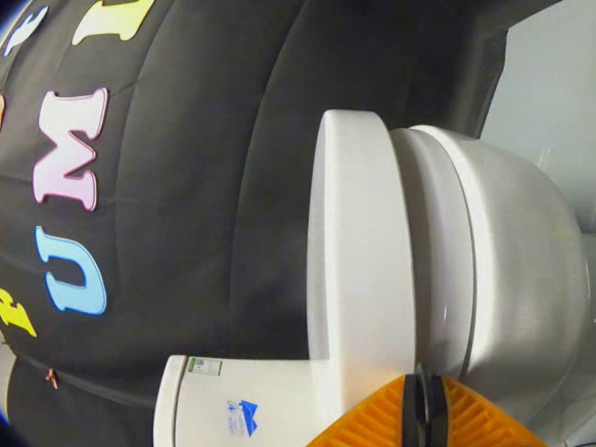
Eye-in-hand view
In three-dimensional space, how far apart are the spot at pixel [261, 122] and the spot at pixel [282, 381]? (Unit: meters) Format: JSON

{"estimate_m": 0.621}

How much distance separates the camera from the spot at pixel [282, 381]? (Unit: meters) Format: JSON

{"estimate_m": 0.469}

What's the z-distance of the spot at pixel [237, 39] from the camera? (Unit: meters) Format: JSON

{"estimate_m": 0.702}

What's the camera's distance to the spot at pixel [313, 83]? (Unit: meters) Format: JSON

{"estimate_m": 0.744}

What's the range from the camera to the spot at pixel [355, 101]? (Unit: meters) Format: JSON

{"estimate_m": 0.760}

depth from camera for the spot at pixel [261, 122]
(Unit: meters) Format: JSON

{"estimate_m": 0.771}

